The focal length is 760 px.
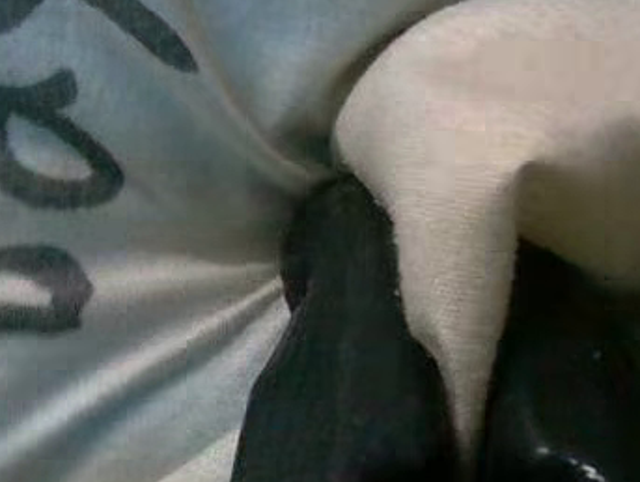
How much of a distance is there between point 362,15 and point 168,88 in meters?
0.023

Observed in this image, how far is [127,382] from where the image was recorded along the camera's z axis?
9.2 cm

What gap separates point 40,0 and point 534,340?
0.198 ft

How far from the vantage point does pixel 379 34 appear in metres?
0.076

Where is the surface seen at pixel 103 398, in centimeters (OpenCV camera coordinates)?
(-2.5, 1.8, 9.2)

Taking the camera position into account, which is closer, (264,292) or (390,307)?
(390,307)

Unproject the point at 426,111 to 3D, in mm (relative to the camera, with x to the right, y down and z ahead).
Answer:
(10, -13, 73)

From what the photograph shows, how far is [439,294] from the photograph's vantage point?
0.060m

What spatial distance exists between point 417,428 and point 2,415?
0.057 metres

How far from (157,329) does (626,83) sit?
0.058 meters

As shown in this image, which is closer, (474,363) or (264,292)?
(474,363)

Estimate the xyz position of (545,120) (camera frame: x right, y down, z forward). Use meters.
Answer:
(0.021, -0.011, 0.068)

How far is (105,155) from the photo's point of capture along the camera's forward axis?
0.085m

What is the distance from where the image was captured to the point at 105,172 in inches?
3.39

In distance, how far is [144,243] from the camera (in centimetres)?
8.9

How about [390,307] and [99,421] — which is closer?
[390,307]

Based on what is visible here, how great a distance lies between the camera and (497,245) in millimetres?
61

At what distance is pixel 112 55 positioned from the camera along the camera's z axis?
81 millimetres

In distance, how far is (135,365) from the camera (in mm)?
91

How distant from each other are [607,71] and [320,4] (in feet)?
0.097

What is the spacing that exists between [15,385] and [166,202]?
28 mm
